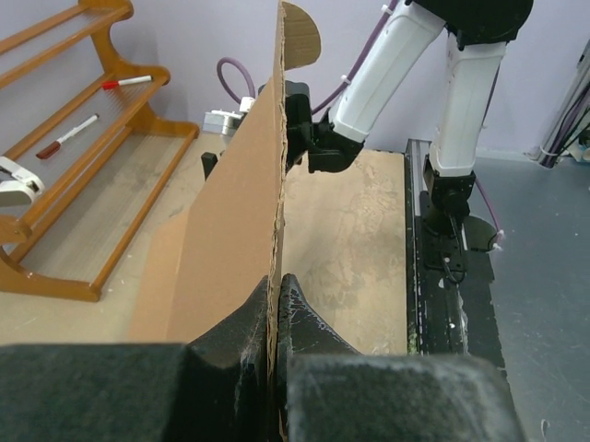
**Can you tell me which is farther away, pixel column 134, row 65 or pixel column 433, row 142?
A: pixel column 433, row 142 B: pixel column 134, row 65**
B: pixel column 134, row 65

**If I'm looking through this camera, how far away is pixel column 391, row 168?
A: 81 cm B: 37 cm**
A: 81 cm

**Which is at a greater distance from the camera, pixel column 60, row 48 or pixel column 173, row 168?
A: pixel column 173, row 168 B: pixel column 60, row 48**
A: pixel column 173, row 168

